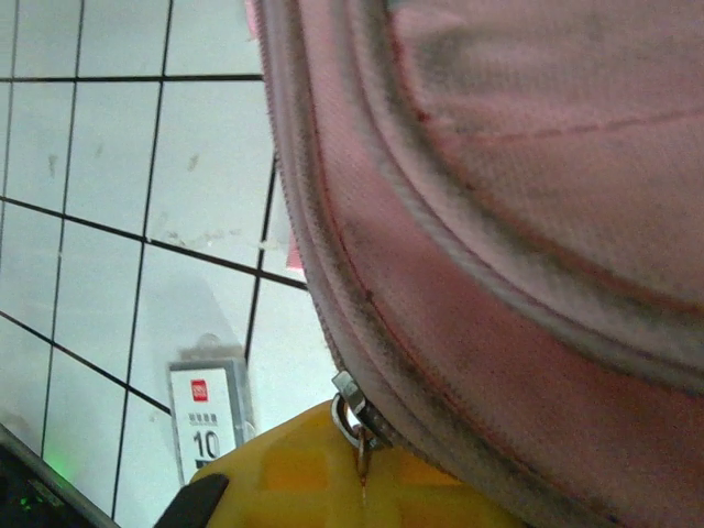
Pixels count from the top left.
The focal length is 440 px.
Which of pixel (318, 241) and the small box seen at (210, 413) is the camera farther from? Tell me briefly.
The small box seen at (210, 413), by depth.
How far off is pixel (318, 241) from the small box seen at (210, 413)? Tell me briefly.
Around 18.7 cm, point to point.
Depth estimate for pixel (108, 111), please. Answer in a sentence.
It's about 29.2 cm away.
